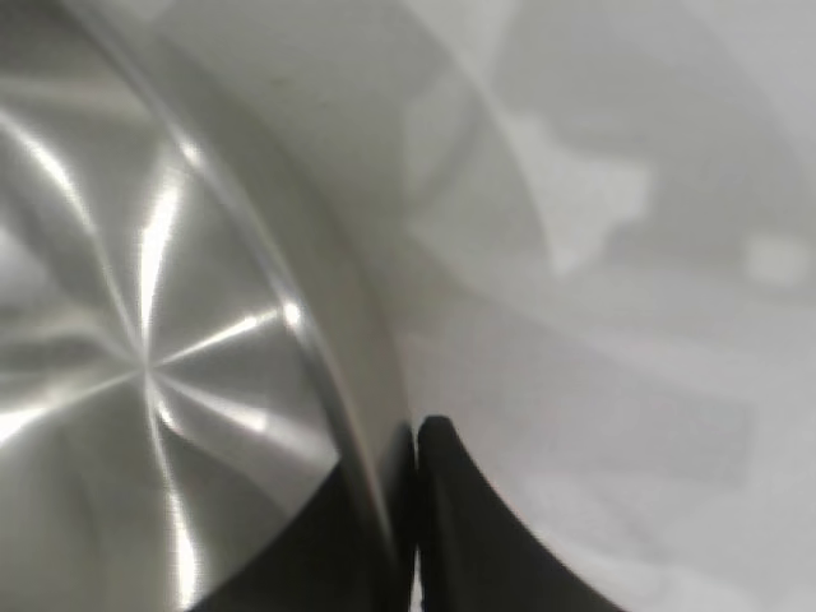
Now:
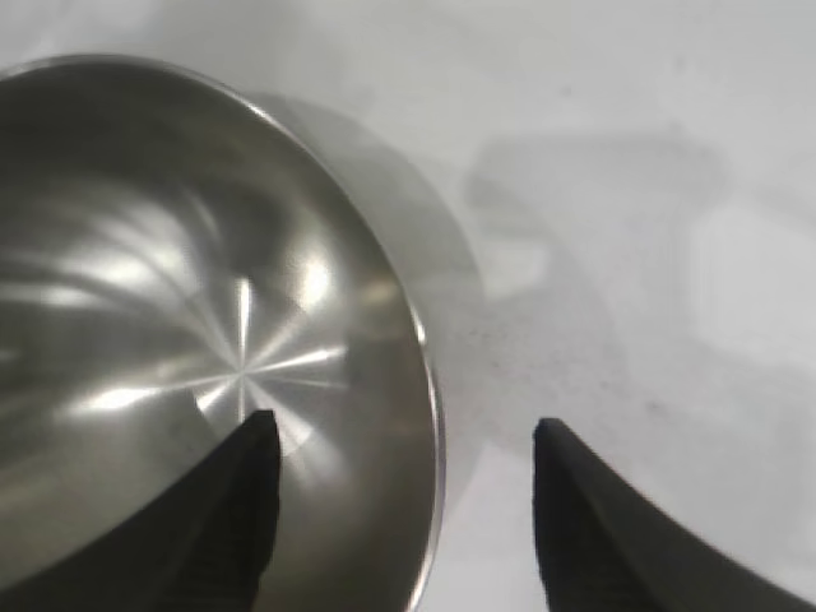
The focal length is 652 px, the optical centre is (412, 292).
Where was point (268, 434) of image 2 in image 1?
on the gripper
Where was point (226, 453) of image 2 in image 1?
on the gripper
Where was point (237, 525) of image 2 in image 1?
on the gripper
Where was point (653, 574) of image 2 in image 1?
on the gripper
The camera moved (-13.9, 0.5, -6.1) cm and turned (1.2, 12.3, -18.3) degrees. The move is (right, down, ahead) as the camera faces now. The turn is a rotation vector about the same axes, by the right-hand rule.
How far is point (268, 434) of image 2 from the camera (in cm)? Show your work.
Same point in image 1: it moves with the camera, so can't triangulate
Depth by eye: about 10.9 cm
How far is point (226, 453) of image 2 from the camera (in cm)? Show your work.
Same point in image 1: it moves with the camera, so can't triangulate
Depth by eye: about 10.1 cm
